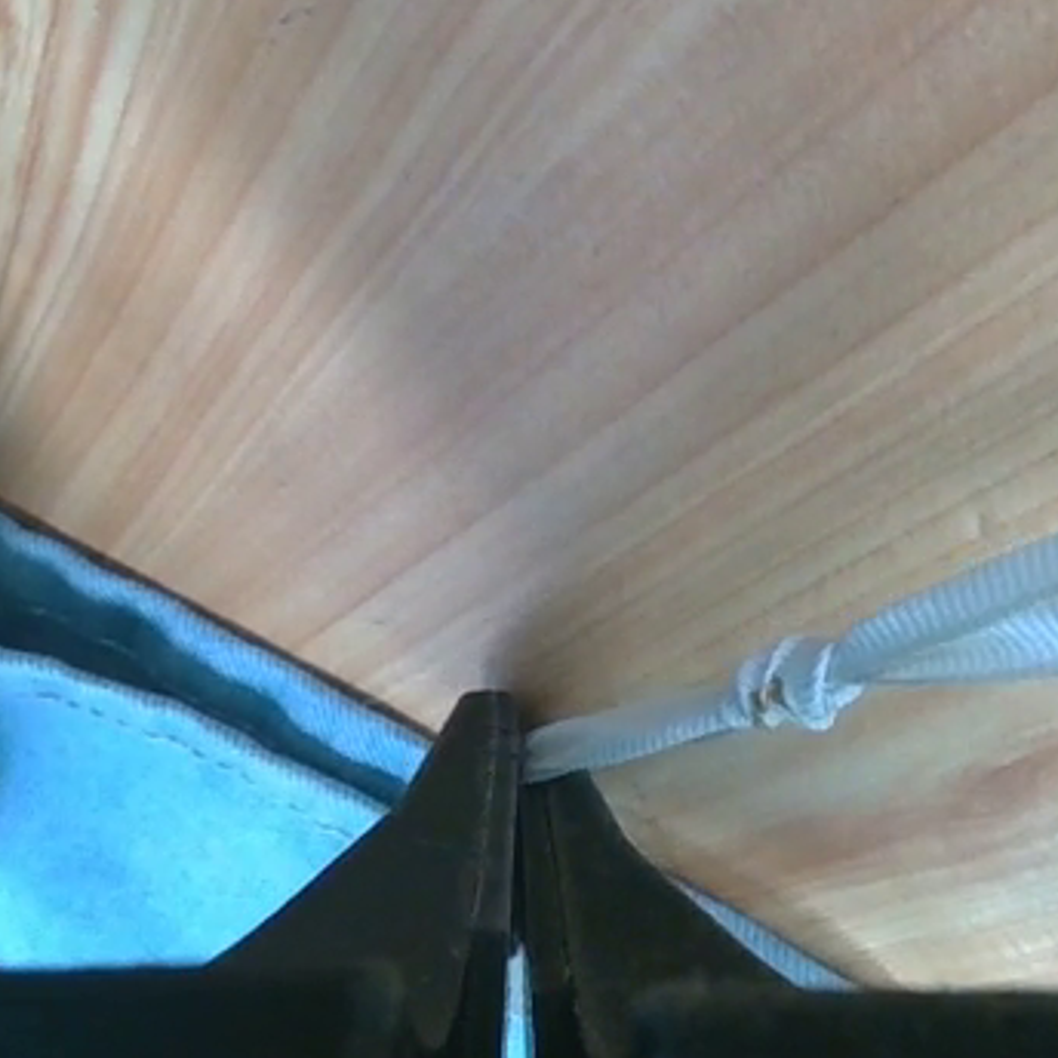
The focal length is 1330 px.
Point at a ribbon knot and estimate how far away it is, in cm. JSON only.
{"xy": [782, 684], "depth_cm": 12.6}
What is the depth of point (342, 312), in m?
0.130
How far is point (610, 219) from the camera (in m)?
0.111
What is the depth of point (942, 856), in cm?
13.3
